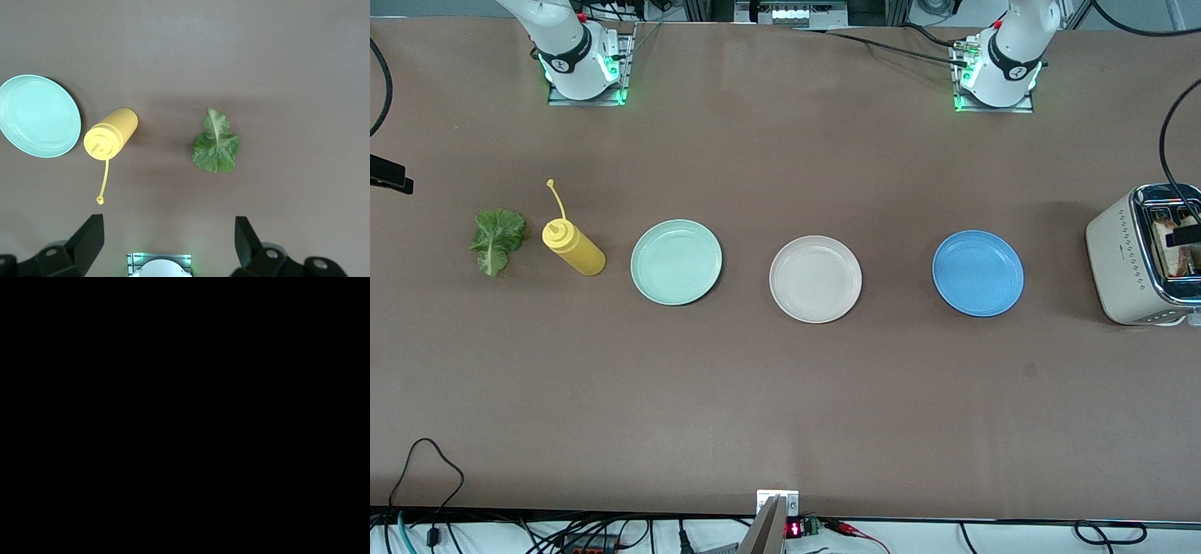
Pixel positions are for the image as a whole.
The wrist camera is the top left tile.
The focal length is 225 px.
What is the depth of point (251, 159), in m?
0.573
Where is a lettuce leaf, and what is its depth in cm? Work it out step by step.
Location: (216, 144)
Edge pixels: (208, 171), (226, 117)
Apparent size = sqrt((226 - 208)^2 + (171 - 117)^2) = 57 px
True size ≈ 14.7 cm
Distance from the camera = focal length * true size / apparent size = 225 * 14.7 / 57 = 58.0 cm
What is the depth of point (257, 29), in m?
0.470
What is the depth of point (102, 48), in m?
0.489
